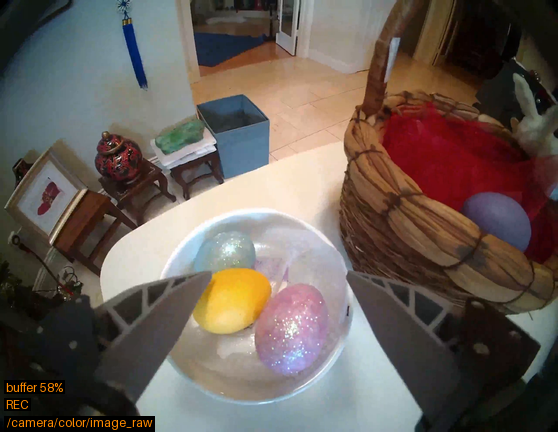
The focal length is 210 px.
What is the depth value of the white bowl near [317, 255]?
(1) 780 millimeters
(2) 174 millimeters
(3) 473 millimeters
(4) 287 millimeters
(2)
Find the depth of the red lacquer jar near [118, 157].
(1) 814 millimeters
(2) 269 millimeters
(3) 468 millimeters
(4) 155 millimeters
(1)
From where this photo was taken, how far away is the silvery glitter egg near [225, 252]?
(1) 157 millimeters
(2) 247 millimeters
(1)
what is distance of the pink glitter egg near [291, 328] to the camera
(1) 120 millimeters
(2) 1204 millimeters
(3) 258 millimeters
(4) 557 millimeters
(1)
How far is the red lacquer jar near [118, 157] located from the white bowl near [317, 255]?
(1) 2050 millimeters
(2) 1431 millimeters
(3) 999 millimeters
(3)
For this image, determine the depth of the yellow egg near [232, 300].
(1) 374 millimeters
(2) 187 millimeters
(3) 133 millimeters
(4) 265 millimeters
(3)
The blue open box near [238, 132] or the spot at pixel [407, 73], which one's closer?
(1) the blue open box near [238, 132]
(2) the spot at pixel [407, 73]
(1)
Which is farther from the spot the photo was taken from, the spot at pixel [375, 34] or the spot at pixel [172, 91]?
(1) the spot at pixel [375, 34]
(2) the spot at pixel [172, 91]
(1)
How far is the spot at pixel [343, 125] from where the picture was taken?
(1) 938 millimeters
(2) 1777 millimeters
(2)
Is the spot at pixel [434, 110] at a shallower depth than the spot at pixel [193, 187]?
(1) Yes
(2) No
(1)
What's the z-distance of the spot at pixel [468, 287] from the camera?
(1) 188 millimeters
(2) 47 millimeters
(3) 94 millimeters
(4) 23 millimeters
(3)
